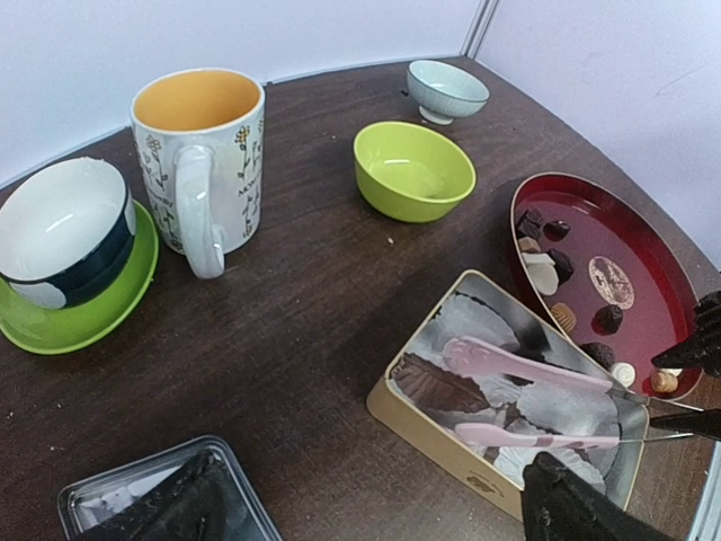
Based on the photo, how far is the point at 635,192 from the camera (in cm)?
53.2

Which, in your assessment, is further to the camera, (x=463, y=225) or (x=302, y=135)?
(x=302, y=135)

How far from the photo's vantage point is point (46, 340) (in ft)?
0.640

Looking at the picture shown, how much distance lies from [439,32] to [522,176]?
400 mm

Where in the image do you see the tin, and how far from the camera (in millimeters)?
(439,445), 208 millimeters

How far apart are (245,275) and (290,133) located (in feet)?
0.636

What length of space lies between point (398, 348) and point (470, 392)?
6.1cm

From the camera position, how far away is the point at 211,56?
0.384m

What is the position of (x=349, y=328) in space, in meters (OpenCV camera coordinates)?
(-0.015, 0.034, 0.272)

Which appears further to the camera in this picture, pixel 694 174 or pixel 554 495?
pixel 694 174

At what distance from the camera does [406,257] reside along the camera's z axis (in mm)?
323

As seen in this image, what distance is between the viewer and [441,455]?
217 mm

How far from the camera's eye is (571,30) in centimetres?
54.6

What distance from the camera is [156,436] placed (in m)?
0.197

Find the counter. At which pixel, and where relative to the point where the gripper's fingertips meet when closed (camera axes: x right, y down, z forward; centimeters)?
[304,282], offset (-5.1, -5.3, 19.3)

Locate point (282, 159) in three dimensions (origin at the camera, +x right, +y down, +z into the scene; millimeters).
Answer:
(-88, -123, 361)

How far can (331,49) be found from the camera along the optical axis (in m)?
0.505

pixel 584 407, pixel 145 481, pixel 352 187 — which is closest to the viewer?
pixel 145 481

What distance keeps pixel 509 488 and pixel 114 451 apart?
241 millimetres
